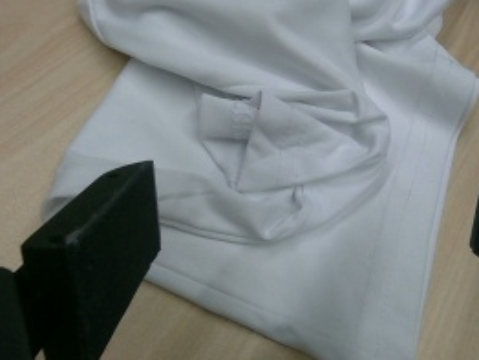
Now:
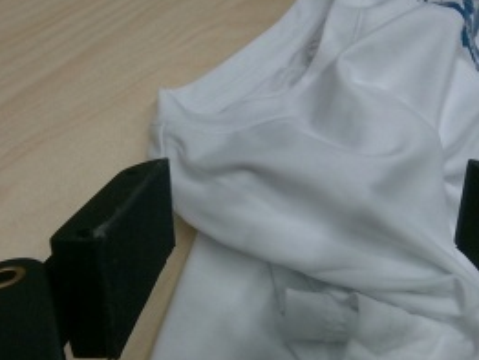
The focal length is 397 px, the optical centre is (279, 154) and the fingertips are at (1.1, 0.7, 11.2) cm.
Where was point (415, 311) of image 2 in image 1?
[315, 116]
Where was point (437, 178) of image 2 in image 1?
[345, 23]
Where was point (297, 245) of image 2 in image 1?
[212, 60]
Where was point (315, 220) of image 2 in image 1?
[228, 48]
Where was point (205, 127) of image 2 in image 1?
out of view
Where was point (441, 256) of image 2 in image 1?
[339, 78]
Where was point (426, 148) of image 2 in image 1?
out of view
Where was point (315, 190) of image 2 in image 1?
[225, 21]
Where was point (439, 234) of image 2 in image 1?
[342, 69]
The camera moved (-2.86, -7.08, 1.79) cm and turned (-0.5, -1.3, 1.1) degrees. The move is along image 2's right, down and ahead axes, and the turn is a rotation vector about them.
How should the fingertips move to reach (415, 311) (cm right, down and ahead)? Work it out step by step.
Match in image 1: (315, 116)
Lens distortion: small
With the camera's turn undone = (315, 116) rotated by (0.5, 1.3, -1.1) degrees = (323, 112)
Shift in y = 112 - 311 = -199 px
Pixels from centre = 112 - 154 = -42 px
Depth = (focal length * move down - pixels from centre * move ahead) / shift = (397 * (-7.08) - (-42) * 1.79) / (-199) = (-2810.76 - (-75.18)) / (-199) = -2735.58 / (-199) = 13.7 cm
Right of the camera = (x - centre x) * depth / focal length = (415 - 279) * 13.7 / 397 = 4.7 cm
Down from the camera = (y - centre y) * depth / focal length = (311 - 154) * 13.7 / 397 = 5.4 cm
Offset = (right, down, depth) - fingertips = (4.7, 5.4, 13.7) - (1.1, 0.7, 11.2) = (3.6, 4.7, 2.5) cm
Is that point where the fingertips would close? no
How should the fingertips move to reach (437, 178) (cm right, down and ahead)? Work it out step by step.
Match in image 1: (345, 23)
Lens distortion: small
With the camera's turn undone = (345, 23) rotated by (0.5, 1.3, -1.1) degrees = (352, 17)
Shift in y = 17 - 178 = -161 px
Pixels from centre = 17 - 154 = -137 px
Depth = (focal length * move down - pixels from centre * move ahead) / shift = (397 * (-7.08) - (-137) * 1.79) / (-161) = (-2810.76 - (-245.23)) / (-161) = -2565.53 / (-161) = 15.9 cm
Right of the camera = (x - centre x) * depth / focal length = (437 - 279) * 15.9 / 397 = 6.3 cm
Down from the camera = (y - centre y) * depth / focal length = (178 - 154) * 15.9 / 397 = 1.0 cm
Offset = (right, down, depth) - fingertips = (6.3, 1.0, 15.9) - (1.1, 0.7, 11.2) = (5.2, 0.3, 4.7) cm
Is that point where the fingertips would close? no
